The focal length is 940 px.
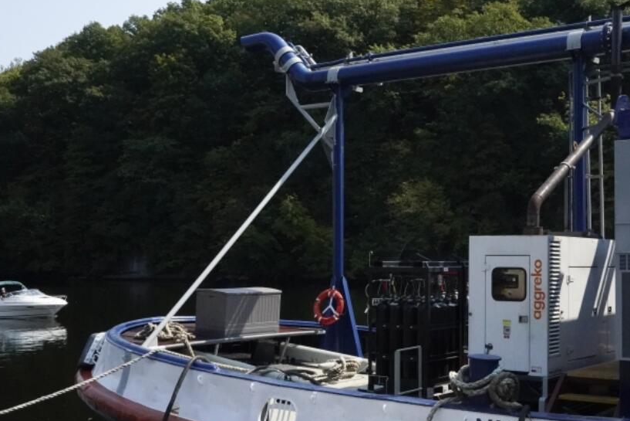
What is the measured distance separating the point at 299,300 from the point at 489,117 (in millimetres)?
12166

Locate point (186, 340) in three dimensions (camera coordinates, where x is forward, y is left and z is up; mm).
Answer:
(11915, 1620, -1633)

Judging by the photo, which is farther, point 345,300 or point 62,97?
point 62,97

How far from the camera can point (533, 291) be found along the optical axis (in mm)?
8365

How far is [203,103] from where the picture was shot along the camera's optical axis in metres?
61.2

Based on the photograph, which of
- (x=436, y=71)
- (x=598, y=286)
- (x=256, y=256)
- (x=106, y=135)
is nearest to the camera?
(x=598, y=286)

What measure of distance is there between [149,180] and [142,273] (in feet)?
21.1

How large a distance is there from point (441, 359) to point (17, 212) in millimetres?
59599

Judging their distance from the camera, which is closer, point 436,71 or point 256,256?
point 436,71

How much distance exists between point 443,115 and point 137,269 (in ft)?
86.9

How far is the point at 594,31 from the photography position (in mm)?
10642

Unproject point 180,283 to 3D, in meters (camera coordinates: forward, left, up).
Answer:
(57.78, 8.22, -4.47)

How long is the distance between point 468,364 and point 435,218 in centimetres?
3501

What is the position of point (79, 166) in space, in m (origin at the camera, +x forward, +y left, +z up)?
(66.26, 16.32, 3.05)

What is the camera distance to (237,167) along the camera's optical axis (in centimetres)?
5781

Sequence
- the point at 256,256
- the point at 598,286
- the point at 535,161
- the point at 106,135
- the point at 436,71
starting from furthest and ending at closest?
1. the point at 106,135
2. the point at 256,256
3. the point at 535,161
4. the point at 436,71
5. the point at 598,286

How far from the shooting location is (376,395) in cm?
864

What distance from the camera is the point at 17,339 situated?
30626mm

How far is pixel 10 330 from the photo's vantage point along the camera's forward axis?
3377 centimetres

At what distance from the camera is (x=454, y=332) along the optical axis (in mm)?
9949

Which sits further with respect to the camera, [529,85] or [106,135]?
[106,135]

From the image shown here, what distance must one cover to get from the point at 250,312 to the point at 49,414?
5914mm

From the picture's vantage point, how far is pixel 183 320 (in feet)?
52.3
